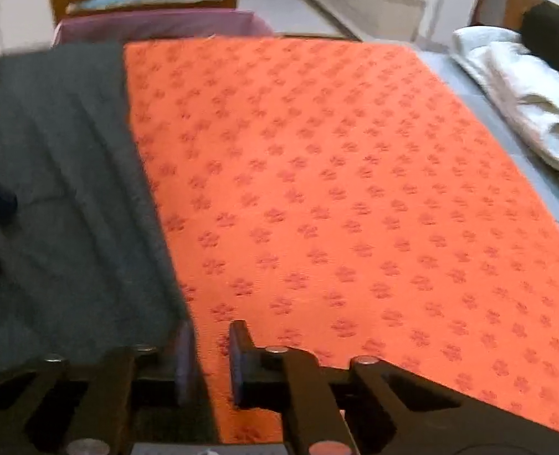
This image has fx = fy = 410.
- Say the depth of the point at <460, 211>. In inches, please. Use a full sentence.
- The point at <460, 211> appears at a camera distance of 11 inches.
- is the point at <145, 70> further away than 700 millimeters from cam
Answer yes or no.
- no
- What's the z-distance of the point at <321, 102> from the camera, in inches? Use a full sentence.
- The camera is separated from the point at <321, 102> by 13 inches.
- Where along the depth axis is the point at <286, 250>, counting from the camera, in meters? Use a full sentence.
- Seen from the camera, the point at <286, 250> lies at a depth of 0.23 meters.
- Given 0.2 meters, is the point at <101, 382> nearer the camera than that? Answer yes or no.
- yes
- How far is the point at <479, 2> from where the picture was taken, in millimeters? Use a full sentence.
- The camera sees the point at <479, 2> at a depth of 2249 millimeters.
